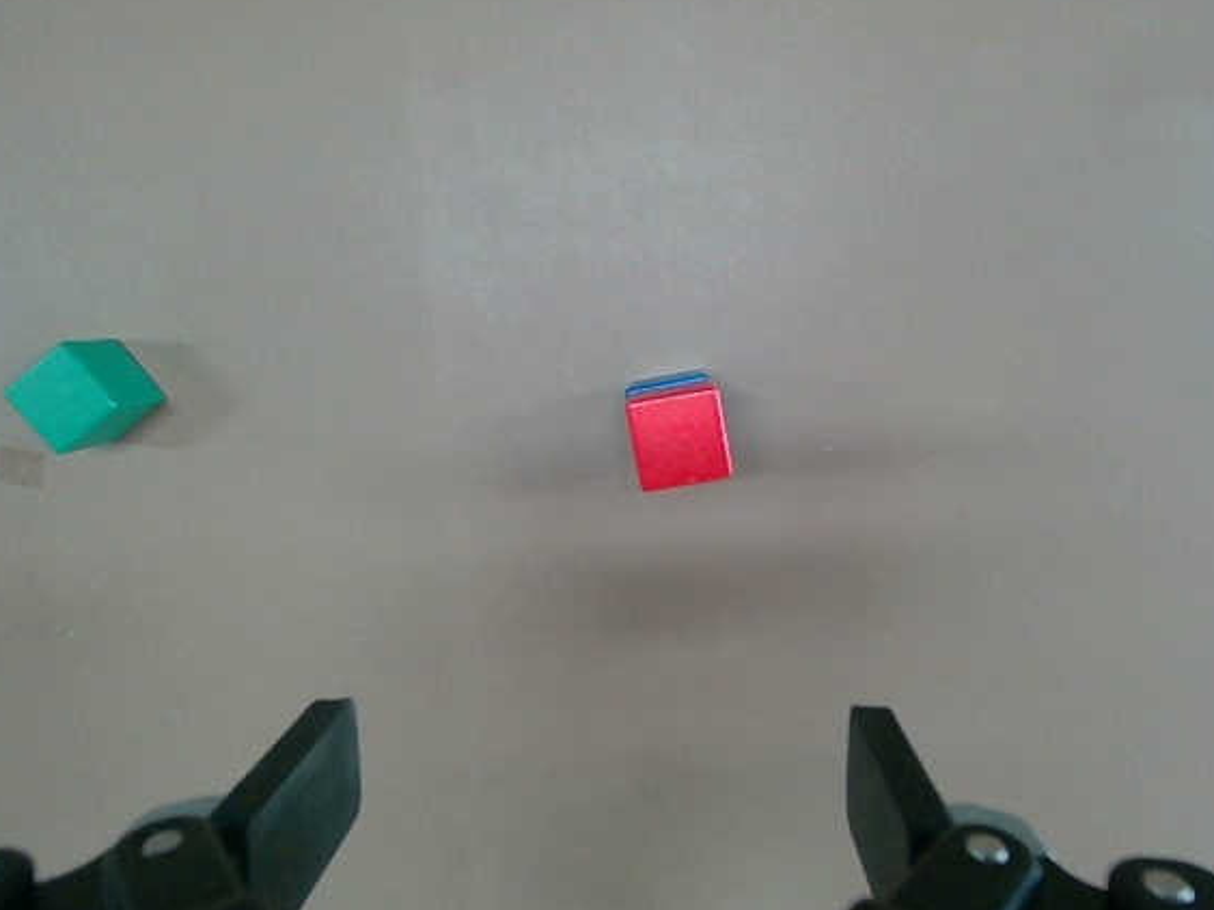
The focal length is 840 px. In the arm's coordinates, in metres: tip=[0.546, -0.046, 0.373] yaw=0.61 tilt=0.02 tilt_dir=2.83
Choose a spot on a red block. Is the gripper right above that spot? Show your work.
Red block: at (682, 447)
Spot straight below the gripper: (646, 477)
Offset right in the image ≈ 0.020 m
Offset up in the image ≈ 0.016 m
Image right, in the arm's axes = (cos(yaw), sin(yaw)) = (cos(0.61), sin(0.61)) = (0.820, 0.573)
Image up, in the arm's axes = (-sin(yaw), cos(yaw)) = (-0.573, 0.820)
Move = offset right × image right + offset up × image up = 0.020 × (0.820, 0.573) + 0.016 × (-0.573, 0.820) = (0.007, 0.025) m
New position = tip + move = (0.546, -0.046) + (0.007, 0.025) = (0.553, -0.021) m
Length of the move = √(0.007² + 0.025²) = 0.026 m
Lined up (within 0.02 m)? 0.026 ≥ 0.02, so no
